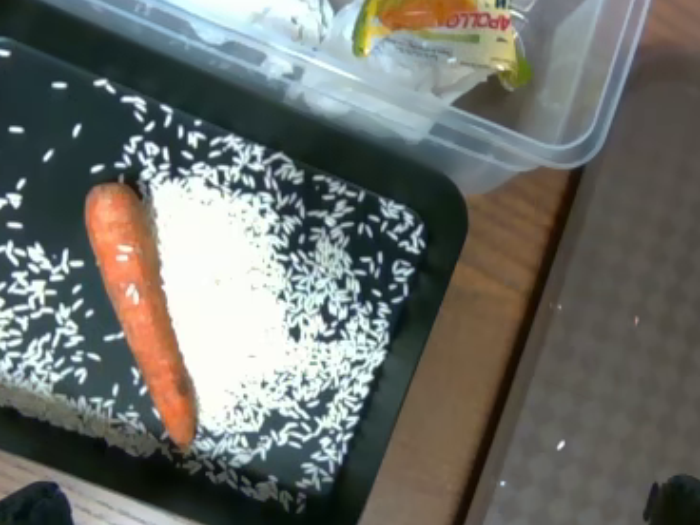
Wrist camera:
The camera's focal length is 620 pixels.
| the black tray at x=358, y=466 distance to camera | 296 mm |
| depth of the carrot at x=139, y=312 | 284 mm |
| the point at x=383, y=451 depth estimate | 289 mm |
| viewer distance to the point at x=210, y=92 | 308 mm |
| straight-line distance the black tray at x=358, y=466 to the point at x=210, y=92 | 197 mm |
